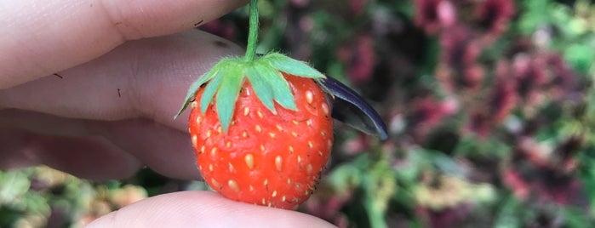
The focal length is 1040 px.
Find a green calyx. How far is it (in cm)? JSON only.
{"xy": [257, 78], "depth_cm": 14.8}
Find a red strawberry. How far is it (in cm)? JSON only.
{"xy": [264, 145], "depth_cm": 15.0}
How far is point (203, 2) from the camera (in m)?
0.161
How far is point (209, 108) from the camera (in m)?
0.152
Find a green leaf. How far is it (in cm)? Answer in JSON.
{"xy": [229, 95], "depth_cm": 14.7}
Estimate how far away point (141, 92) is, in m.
0.198
